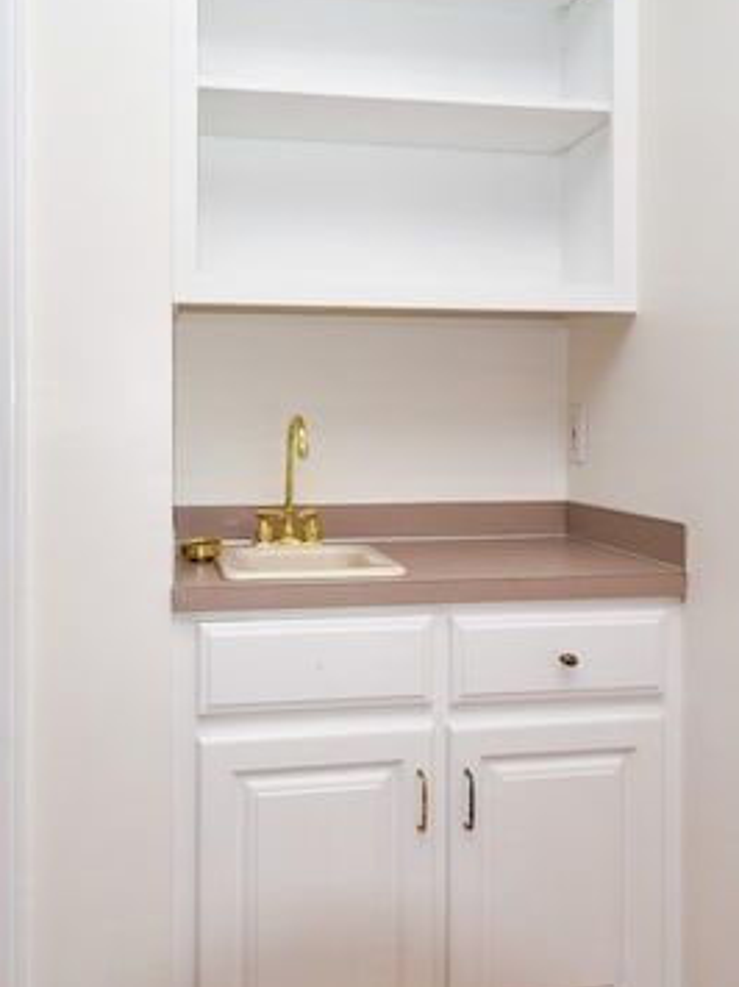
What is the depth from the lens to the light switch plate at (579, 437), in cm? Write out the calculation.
Opposite edges: (578, 403), (578, 464)
Physical size across the view ≈ 13.6 cm
Size in the image = 464 - 403 = 61 px
Focal length ≈ 990 px
Depth = focal length × physical size / size in the image = 990 × 13.6 / 61 = 220.7 cm
